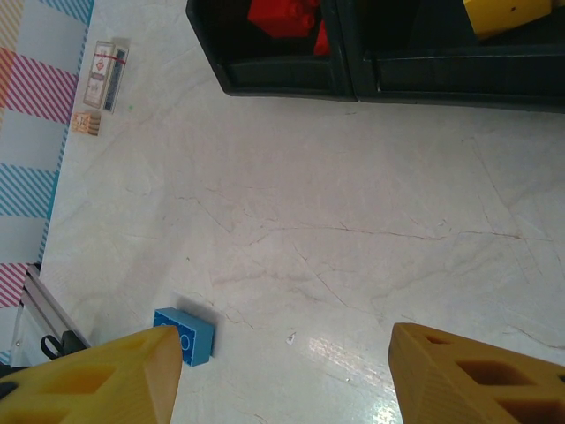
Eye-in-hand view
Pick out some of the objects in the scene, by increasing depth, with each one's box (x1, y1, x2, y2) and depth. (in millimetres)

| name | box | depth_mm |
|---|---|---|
| black plastic bin | [337, 0, 565, 110] | 207 |
| red toy brick | [313, 20, 330, 56] | 230 |
| black plastic bin | [186, 0, 357, 101] | 247 |
| blue toy brick | [154, 307, 215, 367] | 289 |
| small rectangular box | [83, 42, 129, 113] | 449 |
| small orange patterned object | [72, 112, 101, 136] | 484 |

